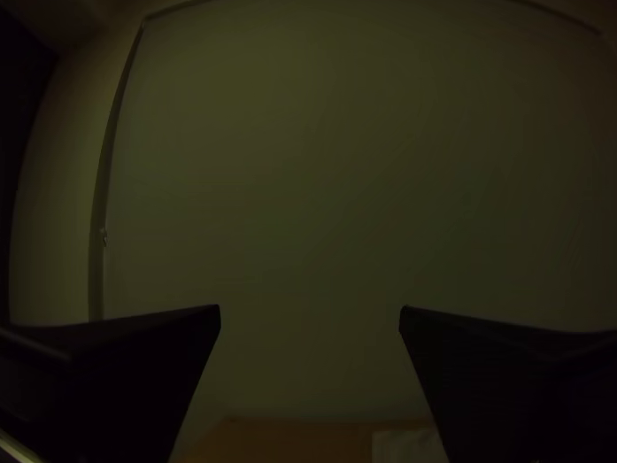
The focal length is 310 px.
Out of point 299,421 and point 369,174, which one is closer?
point 299,421

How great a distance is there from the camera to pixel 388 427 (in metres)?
0.457

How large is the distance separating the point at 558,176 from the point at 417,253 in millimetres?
436

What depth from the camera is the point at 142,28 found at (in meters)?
0.815

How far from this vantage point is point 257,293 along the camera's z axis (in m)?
0.615

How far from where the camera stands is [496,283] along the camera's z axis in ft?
1.804

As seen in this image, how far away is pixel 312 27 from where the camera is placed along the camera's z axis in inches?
27.36

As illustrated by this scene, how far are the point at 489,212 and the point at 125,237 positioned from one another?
0.860 meters

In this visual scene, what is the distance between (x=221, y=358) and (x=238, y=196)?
35.6cm

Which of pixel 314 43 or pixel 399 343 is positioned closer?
pixel 399 343

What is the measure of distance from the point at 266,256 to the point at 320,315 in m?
0.164

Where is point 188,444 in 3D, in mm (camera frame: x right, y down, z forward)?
(-293, 517, 566)

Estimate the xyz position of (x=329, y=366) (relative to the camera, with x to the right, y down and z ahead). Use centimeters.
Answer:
(4.2, 26.9, 57.0)

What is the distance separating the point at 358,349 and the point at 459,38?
2.710 ft

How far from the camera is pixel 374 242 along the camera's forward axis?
0.599 meters

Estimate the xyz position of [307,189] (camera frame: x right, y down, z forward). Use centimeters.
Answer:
(-0.2, -8.6, 63.3)

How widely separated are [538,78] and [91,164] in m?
1.315

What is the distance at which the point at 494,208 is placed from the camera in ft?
1.878

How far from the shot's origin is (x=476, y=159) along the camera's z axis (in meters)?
0.591

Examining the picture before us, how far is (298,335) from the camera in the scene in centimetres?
58.9

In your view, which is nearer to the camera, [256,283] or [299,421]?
[299,421]
